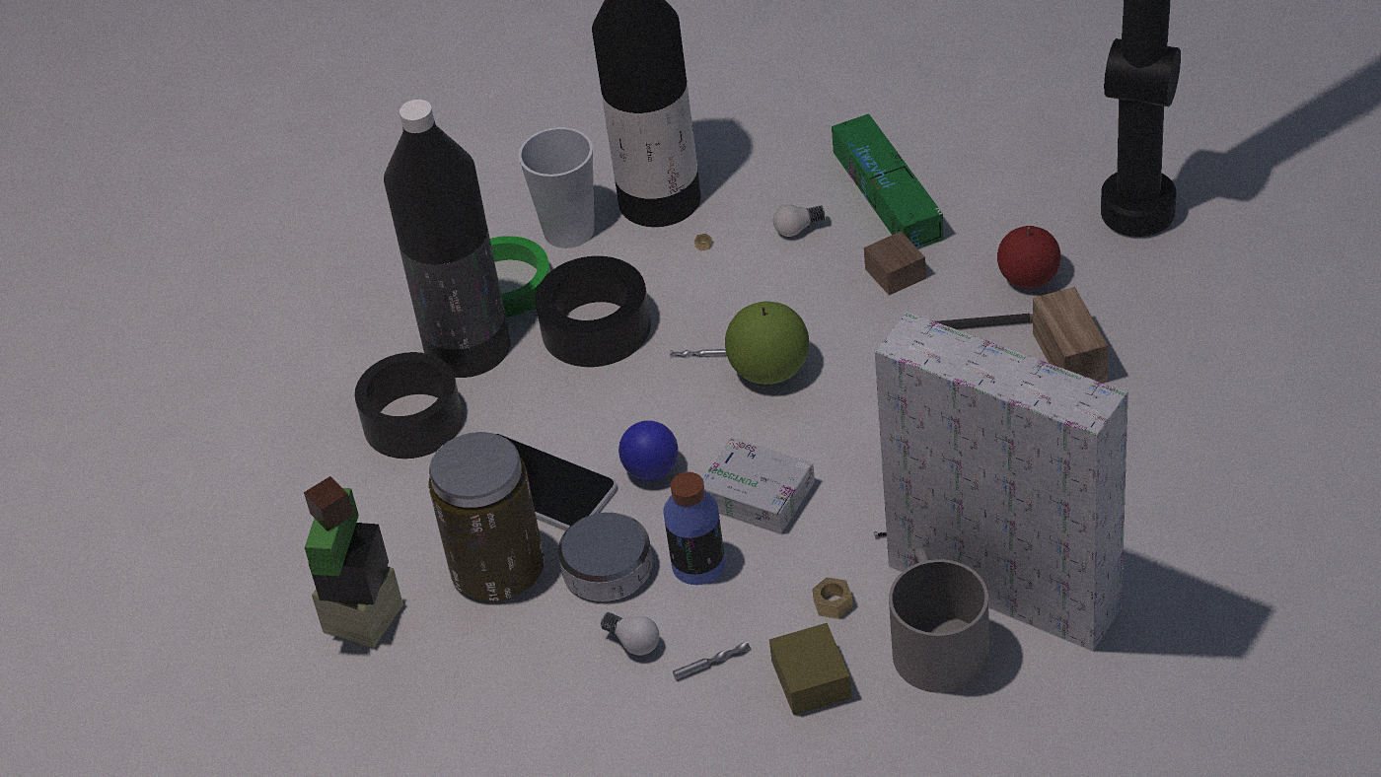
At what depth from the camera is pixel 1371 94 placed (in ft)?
9.276

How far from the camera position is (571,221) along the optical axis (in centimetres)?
274.8

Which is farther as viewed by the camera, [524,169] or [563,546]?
[524,169]

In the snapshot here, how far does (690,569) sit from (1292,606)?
1.767 feet

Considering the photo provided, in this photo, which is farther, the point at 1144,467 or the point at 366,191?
the point at 366,191

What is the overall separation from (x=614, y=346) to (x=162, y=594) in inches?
19.76

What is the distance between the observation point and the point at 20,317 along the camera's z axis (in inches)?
109.66

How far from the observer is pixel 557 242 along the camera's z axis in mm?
2774

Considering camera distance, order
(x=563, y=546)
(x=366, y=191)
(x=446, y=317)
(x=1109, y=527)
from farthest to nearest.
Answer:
(x=366, y=191) → (x=446, y=317) → (x=563, y=546) → (x=1109, y=527)

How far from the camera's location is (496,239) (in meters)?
2.763

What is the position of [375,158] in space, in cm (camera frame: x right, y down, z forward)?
(-34.5, -25.2, 291.1)

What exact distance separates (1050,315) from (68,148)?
1137 mm

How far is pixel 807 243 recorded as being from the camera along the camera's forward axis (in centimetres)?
274.9

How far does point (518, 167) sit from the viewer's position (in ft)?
9.441

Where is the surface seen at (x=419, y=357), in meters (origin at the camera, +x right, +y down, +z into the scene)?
(-0.267, -0.031, 2.615)

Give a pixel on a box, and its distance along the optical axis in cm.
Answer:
[759,484], 248.1 cm

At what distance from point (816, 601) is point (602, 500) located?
0.246 meters

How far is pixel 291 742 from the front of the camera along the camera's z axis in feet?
7.730
